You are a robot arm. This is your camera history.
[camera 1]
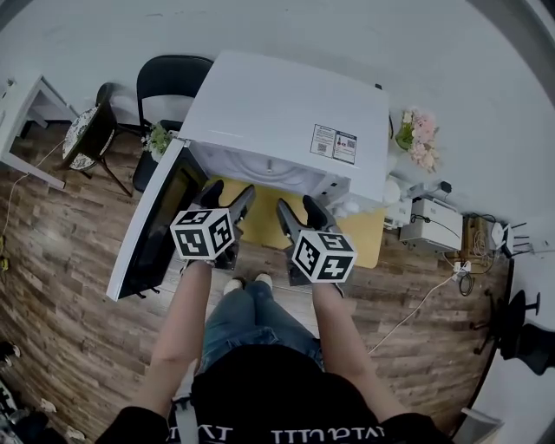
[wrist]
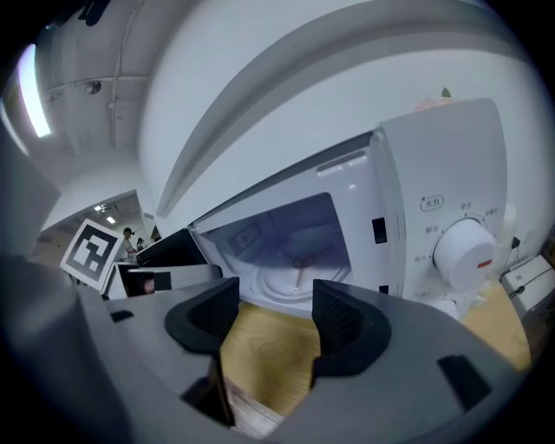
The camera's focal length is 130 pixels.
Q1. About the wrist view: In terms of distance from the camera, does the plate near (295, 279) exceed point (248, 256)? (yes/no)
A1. no

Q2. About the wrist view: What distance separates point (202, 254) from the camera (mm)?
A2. The distance from the camera to point (202, 254) is 272 millimetres.

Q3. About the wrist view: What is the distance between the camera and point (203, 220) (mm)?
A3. The depth at point (203, 220) is 224 millimetres.

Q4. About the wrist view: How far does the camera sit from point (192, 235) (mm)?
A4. The estimated depth of point (192, 235) from the camera is 262 millimetres.

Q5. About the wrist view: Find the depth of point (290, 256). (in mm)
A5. Point (290, 256) is at a depth of 359 millimetres.

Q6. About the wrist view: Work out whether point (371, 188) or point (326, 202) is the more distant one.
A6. Of point (371, 188) and point (326, 202), the camera is farther from point (326, 202).

